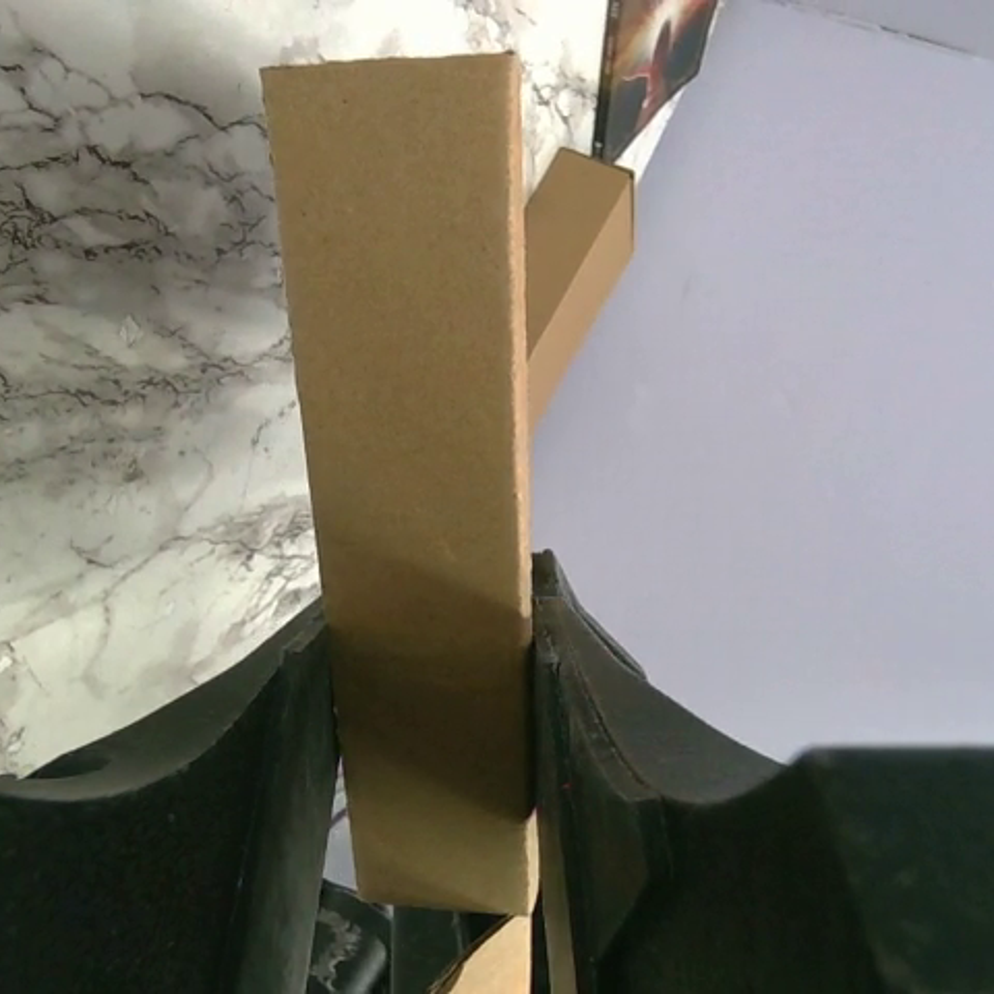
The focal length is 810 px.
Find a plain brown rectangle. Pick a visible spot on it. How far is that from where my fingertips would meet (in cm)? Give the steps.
Where the fingertips would meet: pixel (436, 609), depth ≈ 14.9 cm
Plain brown rectangle: pixel (396, 150), depth ≈ 9.9 cm
Ahead = object depth - fingertip depth = 9.9 - 14.9 = -5.0 cm
Right of the fingertips ≈ -0.2 cm
Down from the fingertips ≈ -6.2 cm
Total distance = √(ahead² + right² + down²) = √((-5.0)² + (-0.2)² + (-6.2)²) = 8.0 cm
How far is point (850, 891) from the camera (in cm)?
3.1
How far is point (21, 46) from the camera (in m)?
0.186
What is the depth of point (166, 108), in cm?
23.0
